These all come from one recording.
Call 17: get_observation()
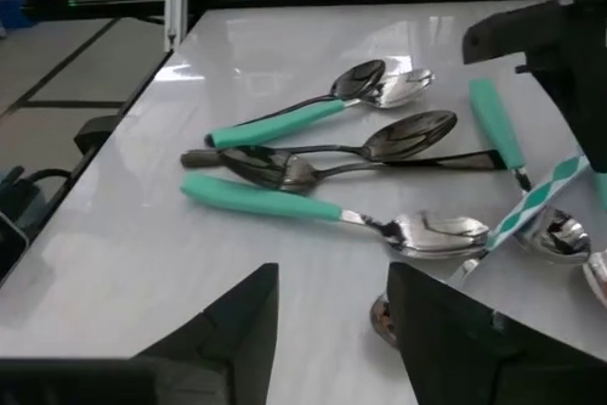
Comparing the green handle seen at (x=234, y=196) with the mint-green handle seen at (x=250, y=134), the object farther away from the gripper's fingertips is the mint-green handle.
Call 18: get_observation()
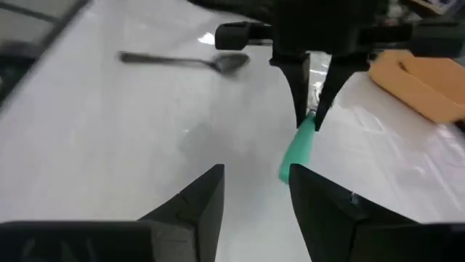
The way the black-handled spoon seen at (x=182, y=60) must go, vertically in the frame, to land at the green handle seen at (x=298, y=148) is down.
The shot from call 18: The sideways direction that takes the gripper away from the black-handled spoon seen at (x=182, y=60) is right.
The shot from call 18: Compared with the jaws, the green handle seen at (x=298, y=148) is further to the right in the image.
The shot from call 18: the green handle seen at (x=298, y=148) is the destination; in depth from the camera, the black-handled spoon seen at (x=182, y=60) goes closer
